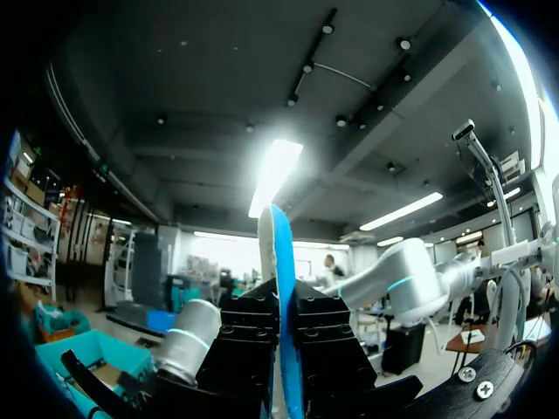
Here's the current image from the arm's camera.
estimated depth of the surface at x=172, y=293	1.48 meters
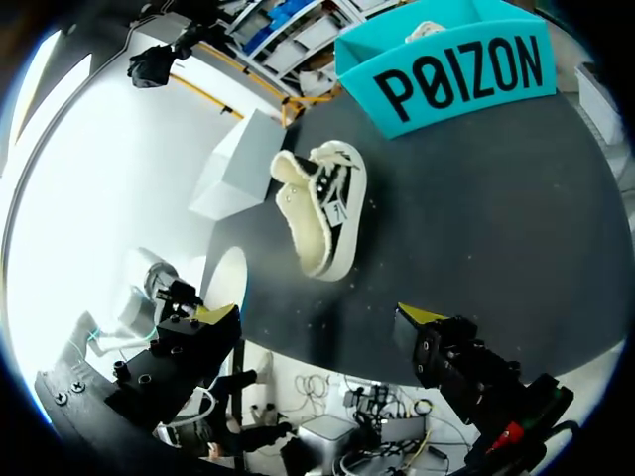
estimated depth of the surface at x=400, y=131	0.33 meters
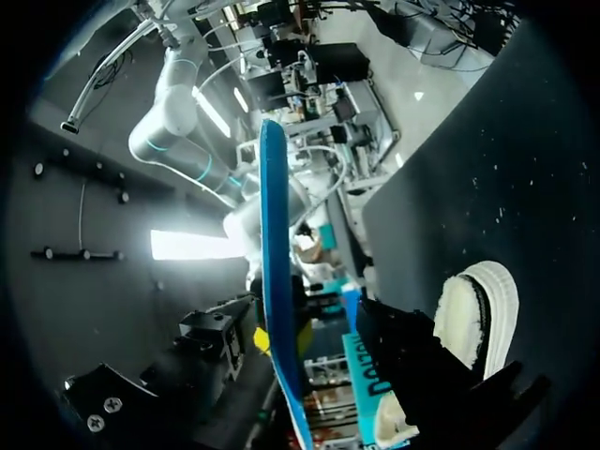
estimated depth of the surface at x=414, y=208	0.28 meters
